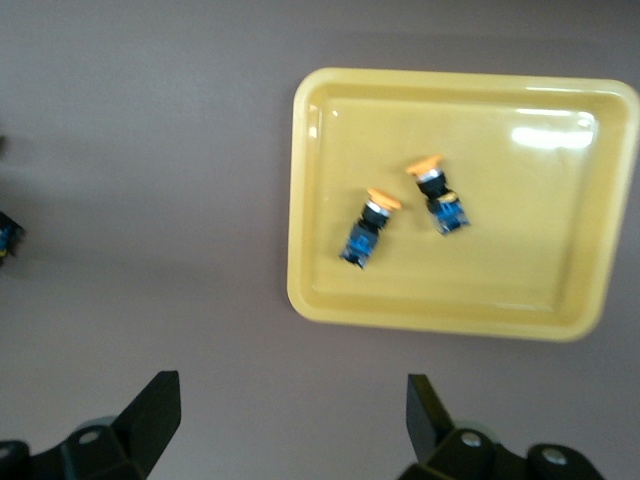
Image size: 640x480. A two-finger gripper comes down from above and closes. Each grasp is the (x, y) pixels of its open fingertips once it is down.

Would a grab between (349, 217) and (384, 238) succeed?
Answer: Yes

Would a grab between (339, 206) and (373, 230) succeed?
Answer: No

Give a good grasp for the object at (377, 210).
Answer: [[347, 215], [387, 237]]

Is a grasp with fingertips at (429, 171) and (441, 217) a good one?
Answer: No

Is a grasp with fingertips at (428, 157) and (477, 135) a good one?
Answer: No

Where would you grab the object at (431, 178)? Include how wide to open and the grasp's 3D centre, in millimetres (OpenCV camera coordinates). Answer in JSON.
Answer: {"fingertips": [[414, 205], [457, 182]], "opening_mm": 51, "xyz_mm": [120, -50, 412]}

